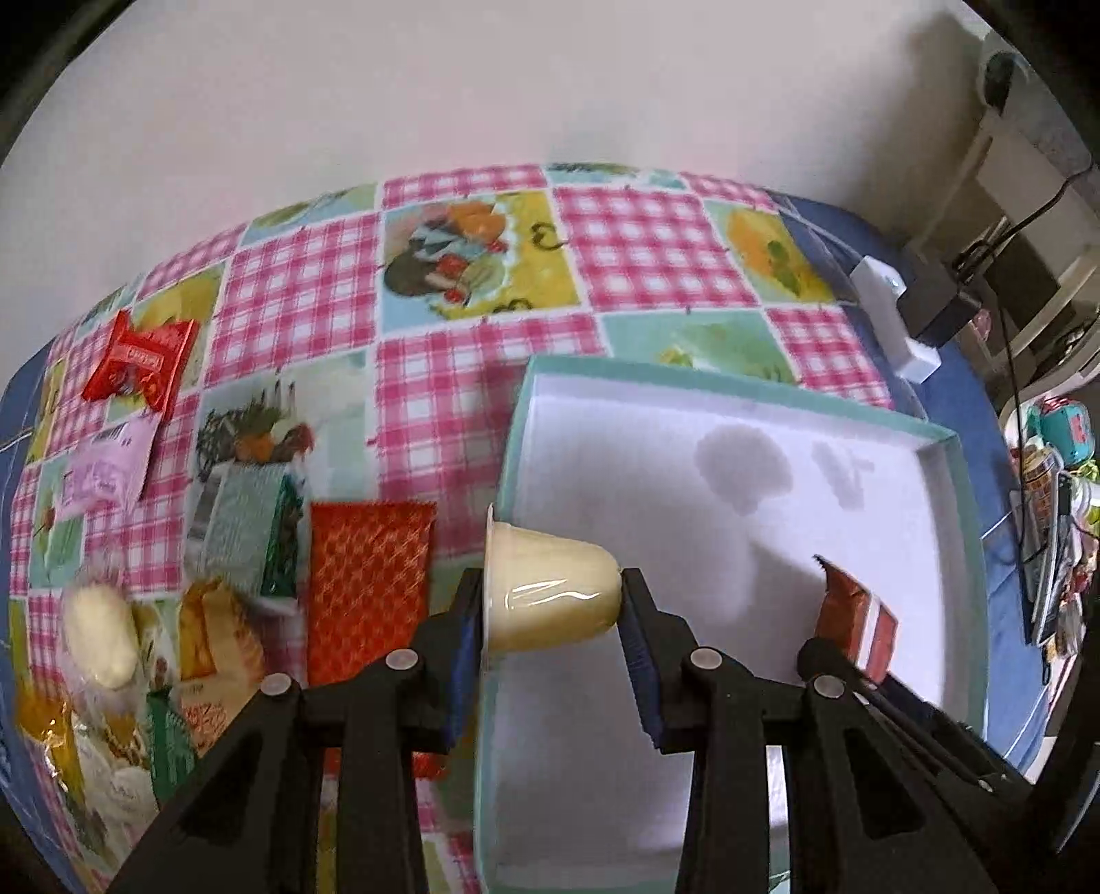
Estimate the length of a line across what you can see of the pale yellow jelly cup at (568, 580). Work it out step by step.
Actual size ≈ 3.6 cm
Edge pixels: (483, 580), (620, 580)
Apparent size = 620 - 483 = 137 px
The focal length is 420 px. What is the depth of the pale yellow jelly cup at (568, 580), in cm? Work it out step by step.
Distance from the camera = focal length · actual size / apparent size = 420 · 3.6 / 137 = 11.0 cm
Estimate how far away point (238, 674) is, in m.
0.116
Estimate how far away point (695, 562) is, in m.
0.171
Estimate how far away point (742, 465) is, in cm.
19.0
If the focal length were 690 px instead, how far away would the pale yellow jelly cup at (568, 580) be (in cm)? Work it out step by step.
Distance from the camera = focal length · actual size / apparent size = 690 · 3.6 / 137 = 18.1 cm
